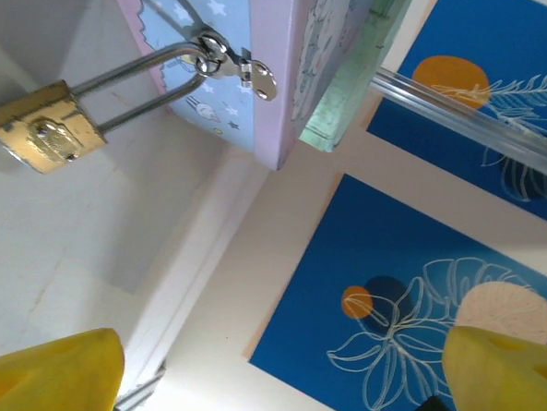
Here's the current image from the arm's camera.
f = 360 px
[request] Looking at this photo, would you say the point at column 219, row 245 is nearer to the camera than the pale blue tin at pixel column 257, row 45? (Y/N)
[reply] N.
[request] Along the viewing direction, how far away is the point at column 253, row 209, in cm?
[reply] 72.6 centimeters.
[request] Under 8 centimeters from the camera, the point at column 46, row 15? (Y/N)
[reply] N.
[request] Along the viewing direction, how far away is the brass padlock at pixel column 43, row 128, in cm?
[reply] 11.4 centimeters.
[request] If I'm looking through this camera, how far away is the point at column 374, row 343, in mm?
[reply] 670 millimeters.
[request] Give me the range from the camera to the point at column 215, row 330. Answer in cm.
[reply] 66.2 centimeters.
